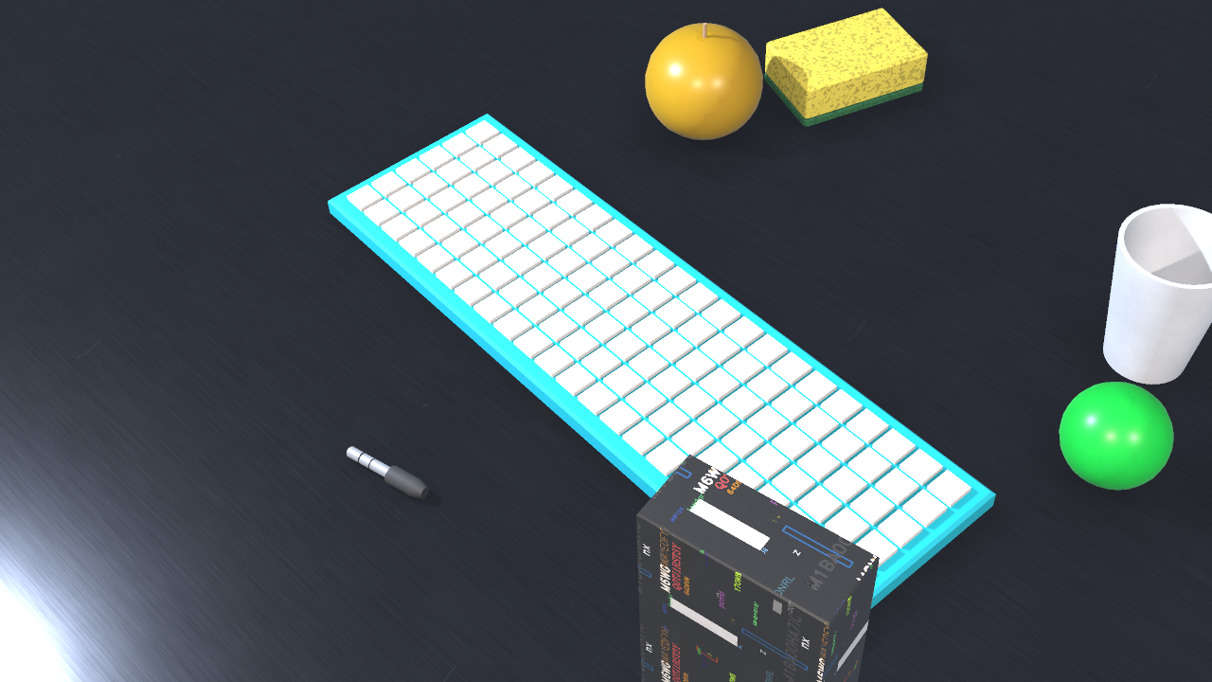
The distance between the lens and the keyboard at 650,347 is 85.1 cm.
Given the ball at 1115,436 and the sponge at 845,66, the farther one from the lens is the sponge.
Seen from the camera, the surface at 805,58 lies further off than the plug at 391,474 by about 20.1 cm.
Relative to the camera, the surface at 1066,473 sits at a depth of 79.8 cm.
From where the picture was taken, the surface at 852,539 is about 75.3 cm away.
